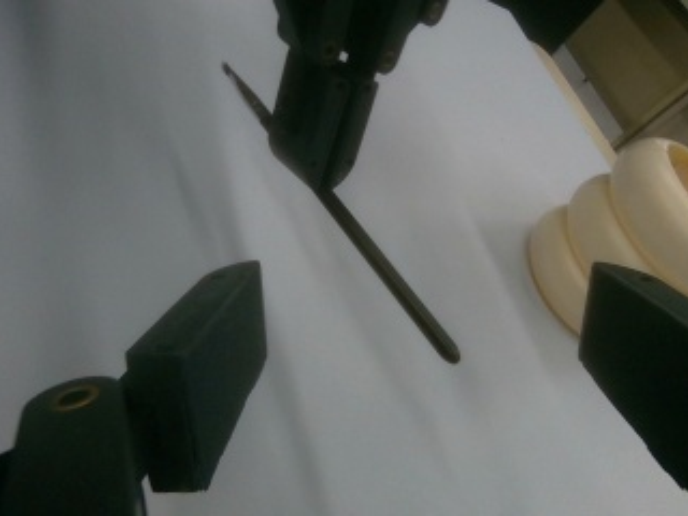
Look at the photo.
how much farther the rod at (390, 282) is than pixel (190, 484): 3.1 in.
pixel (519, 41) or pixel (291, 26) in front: Pixel (291, 26).
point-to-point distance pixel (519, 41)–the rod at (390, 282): 18.4 in.
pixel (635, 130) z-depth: 49.0 in.
